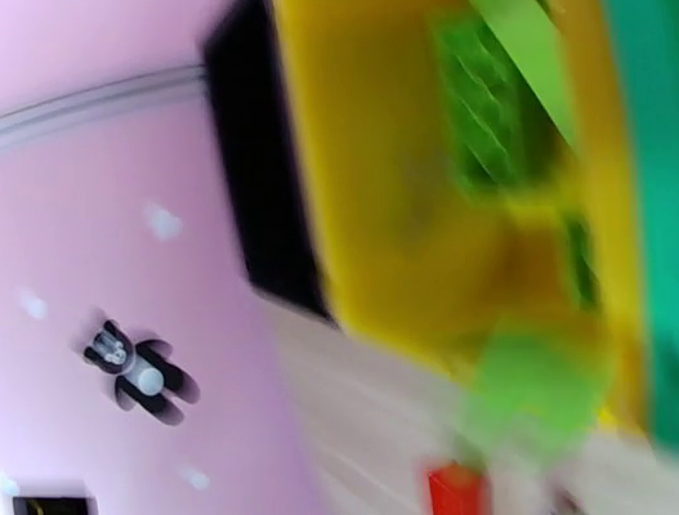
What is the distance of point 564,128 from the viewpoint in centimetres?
13.2

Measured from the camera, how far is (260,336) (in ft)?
2.107

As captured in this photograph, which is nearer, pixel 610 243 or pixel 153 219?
pixel 610 243

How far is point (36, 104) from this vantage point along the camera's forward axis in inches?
19.89

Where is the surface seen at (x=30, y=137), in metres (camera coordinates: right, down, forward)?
(-0.357, -0.139, 0.526)

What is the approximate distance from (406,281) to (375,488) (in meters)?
0.321

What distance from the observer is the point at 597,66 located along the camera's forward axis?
0.233 ft

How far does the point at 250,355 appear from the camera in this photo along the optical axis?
638 millimetres

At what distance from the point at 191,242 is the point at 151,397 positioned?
185 mm

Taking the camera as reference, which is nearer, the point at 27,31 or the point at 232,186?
the point at 232,186

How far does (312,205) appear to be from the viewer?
18.1 cm

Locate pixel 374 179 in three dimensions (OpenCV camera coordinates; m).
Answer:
(0.011, -0.026, 0.181)

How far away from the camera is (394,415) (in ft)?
1.189

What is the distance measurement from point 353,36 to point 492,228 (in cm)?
8.8

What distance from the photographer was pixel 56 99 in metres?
0.515

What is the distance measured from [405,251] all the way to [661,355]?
0.119 metres

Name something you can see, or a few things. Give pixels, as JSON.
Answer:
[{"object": "blurred green brick", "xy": [528, 386]}]

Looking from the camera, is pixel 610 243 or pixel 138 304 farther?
pixel 138 304
